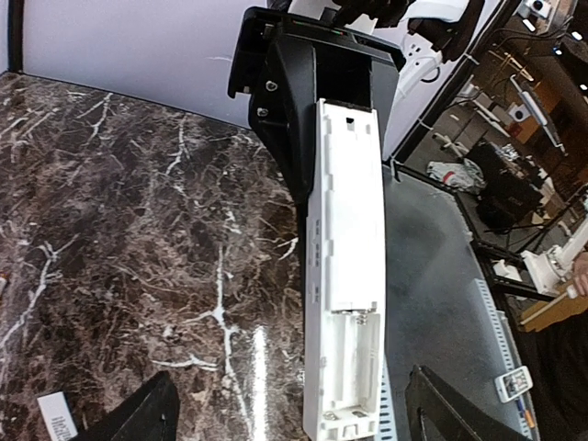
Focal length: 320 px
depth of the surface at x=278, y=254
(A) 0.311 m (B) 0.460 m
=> B
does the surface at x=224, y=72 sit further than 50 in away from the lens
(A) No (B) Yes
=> A
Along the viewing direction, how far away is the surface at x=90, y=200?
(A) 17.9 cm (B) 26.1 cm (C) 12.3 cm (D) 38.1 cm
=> D
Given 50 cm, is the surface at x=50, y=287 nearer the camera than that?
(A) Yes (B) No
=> A
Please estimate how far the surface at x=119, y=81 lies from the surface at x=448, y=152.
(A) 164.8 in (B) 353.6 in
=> A
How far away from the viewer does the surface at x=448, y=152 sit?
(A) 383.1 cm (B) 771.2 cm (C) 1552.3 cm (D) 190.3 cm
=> A
